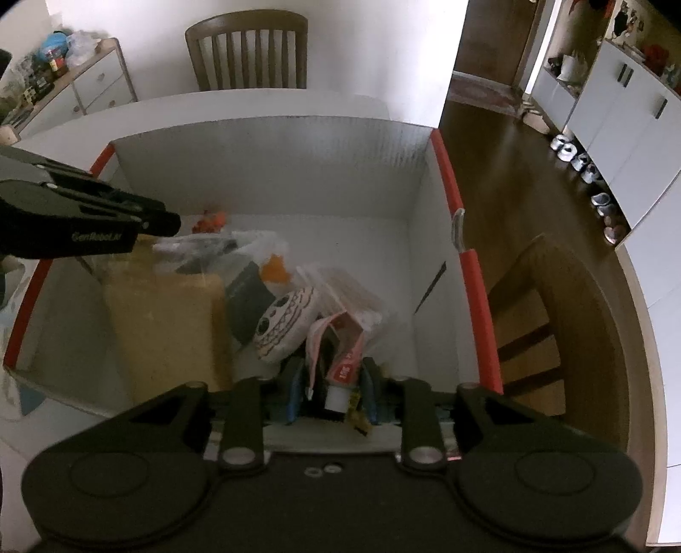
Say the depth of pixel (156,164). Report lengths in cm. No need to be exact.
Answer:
20 centimeters
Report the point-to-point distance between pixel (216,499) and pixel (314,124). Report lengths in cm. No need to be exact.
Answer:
21 centimeters
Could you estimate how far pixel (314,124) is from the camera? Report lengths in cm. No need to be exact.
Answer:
19 centimeters
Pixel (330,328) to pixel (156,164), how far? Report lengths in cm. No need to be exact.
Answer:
20 centimeters
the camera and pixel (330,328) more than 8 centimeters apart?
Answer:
yep
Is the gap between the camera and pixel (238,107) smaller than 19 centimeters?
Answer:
nope
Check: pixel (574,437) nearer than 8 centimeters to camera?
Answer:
yep
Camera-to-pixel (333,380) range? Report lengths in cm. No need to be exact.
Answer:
12 centimeters
